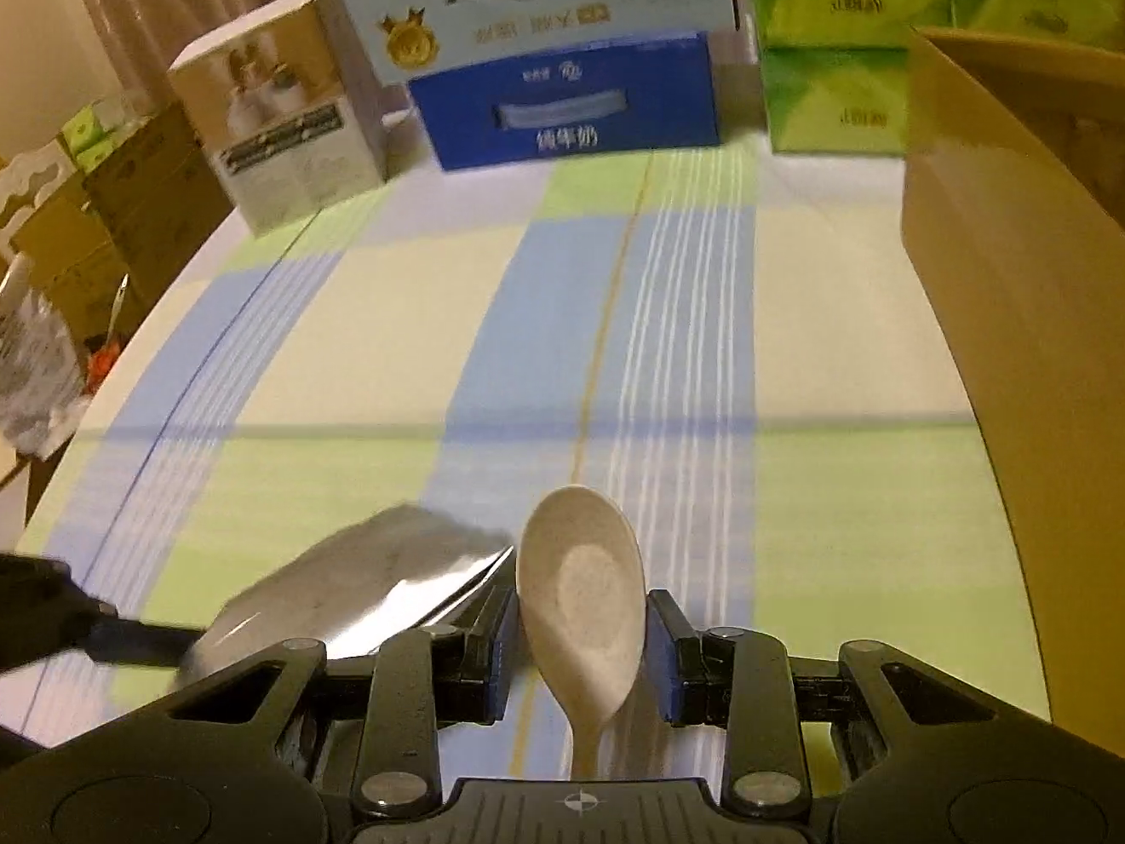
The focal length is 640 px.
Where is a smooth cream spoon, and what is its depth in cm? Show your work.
Pixel: (582, 588)
Opposite edges: (567, 487), (602, 735)
Apparent span = √((602 − 567)² + (735 − 487)²) = 250 px
Actual span ≈ 5.7 cm
Distance from the camera = focal length × actual span / apparent span = 640 × 5.7 / 250 = 14.6 cm
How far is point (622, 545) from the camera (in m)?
0.147
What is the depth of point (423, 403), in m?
0.318
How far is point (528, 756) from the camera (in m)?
0.197
